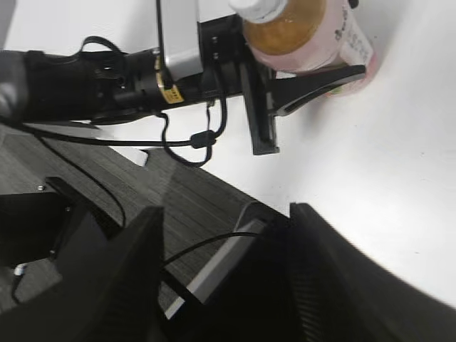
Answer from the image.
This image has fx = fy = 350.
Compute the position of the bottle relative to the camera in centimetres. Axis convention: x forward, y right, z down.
(20.4, 4.1, -7.0)

